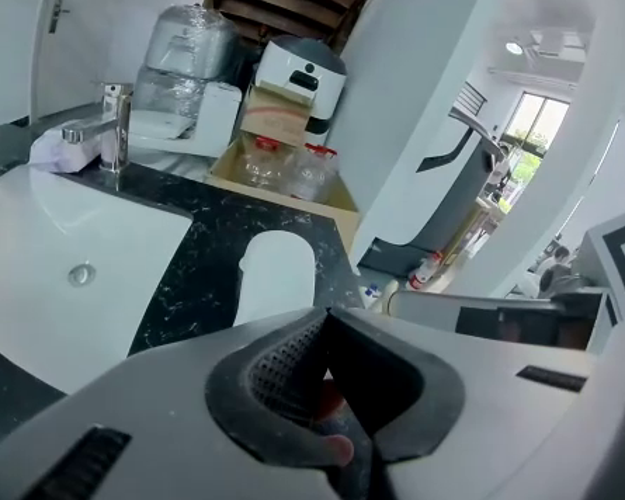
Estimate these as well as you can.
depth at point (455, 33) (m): 0.370
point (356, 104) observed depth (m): 1.049
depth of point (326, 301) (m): 0.319
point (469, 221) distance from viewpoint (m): 1.238
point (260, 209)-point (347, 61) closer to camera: point (260, 209)
